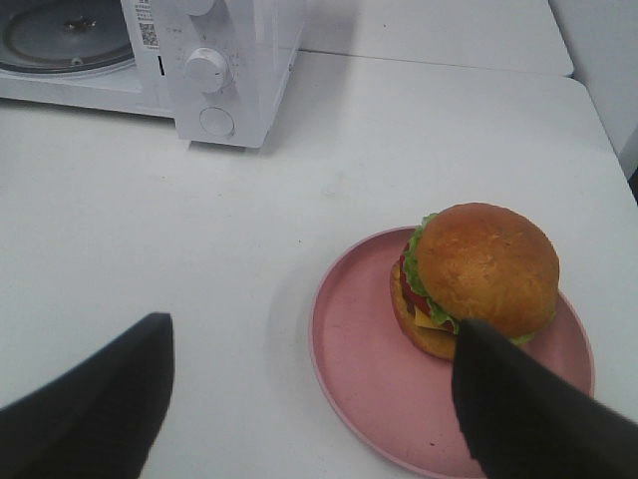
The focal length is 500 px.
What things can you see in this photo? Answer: There is a burger on a plate, part of what looks like a microwave with round knobs, and two dark gripper fingers.
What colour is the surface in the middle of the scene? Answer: White
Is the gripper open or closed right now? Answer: The gripper is open, with its two fingers spread well apart.
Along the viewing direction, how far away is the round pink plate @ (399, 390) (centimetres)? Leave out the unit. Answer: 36.0
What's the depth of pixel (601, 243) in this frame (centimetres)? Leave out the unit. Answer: 47.3
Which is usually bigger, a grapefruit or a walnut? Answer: A grapefruit is usually much bigger than a walnut.
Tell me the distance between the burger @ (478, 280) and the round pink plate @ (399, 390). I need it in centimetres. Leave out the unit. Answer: 10.6
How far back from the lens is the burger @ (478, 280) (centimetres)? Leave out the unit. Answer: 31.1
